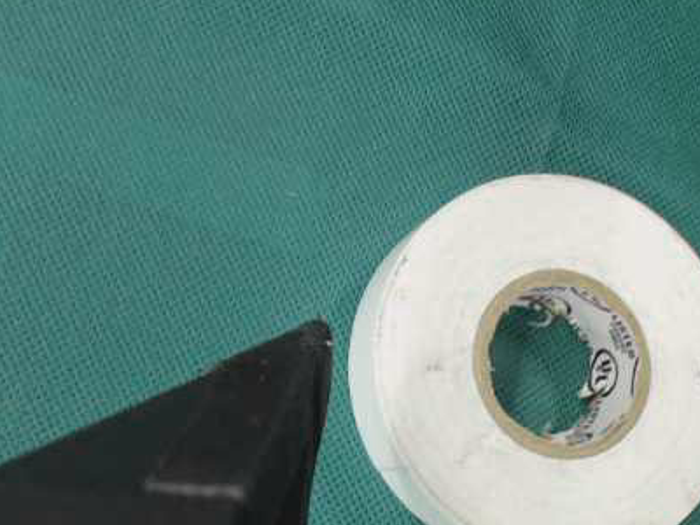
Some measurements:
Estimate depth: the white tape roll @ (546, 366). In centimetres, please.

approximately 22.9cm

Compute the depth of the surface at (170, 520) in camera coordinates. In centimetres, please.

approximately 8.3cm

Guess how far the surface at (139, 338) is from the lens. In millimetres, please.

approximately 214mm

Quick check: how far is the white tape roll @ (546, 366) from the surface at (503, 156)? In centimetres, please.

approximately 4.5cm

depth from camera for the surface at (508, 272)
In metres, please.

approximately 0.213m

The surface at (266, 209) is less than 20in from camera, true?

yes

